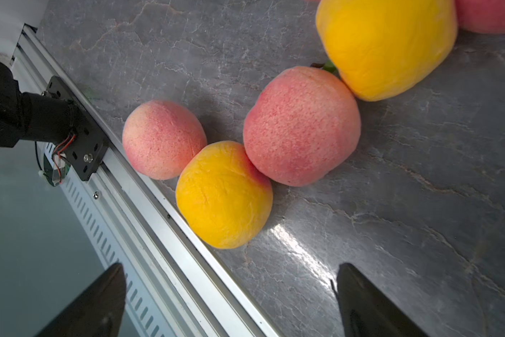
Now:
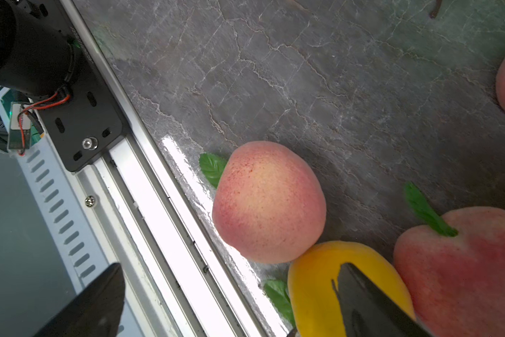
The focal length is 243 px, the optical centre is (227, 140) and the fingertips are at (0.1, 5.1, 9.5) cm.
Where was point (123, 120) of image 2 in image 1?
[104, 136]
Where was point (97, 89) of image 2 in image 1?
[88, 124]
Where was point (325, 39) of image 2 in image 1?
[198, 23]
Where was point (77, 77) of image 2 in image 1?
[78, 122]
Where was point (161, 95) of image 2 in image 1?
[122, 111]
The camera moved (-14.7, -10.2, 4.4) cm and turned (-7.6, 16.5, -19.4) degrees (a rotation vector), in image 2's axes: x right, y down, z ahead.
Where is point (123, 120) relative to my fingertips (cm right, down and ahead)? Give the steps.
Same point in image 1: (104, 136)
Lens distortion: small
With the camera's turn undone = (104, 136) rotated by (7.6, -16.5, 19.4) degrees = (12, 34)
Shift in x = 12 - 123 = -111 px
Pixels from centre = 12 - 227 = -215 px
Depth = (focal length * move right - pixels from centre * move ahead) / shift = (243 * (-14.7) - (-215) * 4.4) / (-111) = (-3572.1 - (-946)) / (-111) = -2626.1 / (-111) = 23.7 cm
Right of the camera = (x - centre x) * depth / focal length = (123 - 227) * 23.7 / 243 = -10.1 cm
Down from the camera = (y - centre y) * depth / focal length = (120 - 140) * 23.7 / 243 = -2.0 cm
From the fingertips = (right, down, depth) - fingertips = (-10.1, -2.0, 23.7) - (0.1, 5.1, 9.5) = (-10.2, -7.1, 14.2) cm
Would closing now pinch that exact spot? no
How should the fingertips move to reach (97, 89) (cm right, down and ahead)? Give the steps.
Same point in image 1: (88, 124)
Lens distortion: small
With the camera's turn undone = (88, 124) rotated by (7.6, -16.5, 19.4) degrees = (-8, 10)
Shift in x = -8 - 97 = -105 px
Pixels from centre = -8 - 227 = -235 px
Depth = (focal length * move right - pixels from centre * move ahead) / shift = (243 * (-14.7) - (-235) * 4.4) / (-105) = (-3572.1 - (-1034)) / (-105) = -2538.1 / (-105) = 24.2 cm
Right of the camera: about -13.0 cm
Down from the camera: about -4.8 cm
From the fingertips = (right, down, depth) - fingertips = (-13.0, -4.8, 24.2) - (0.1, 5.1, 9.5) = (-13.1, -9.9, 14.7) cm
Would closing now pinch that exact spot? no
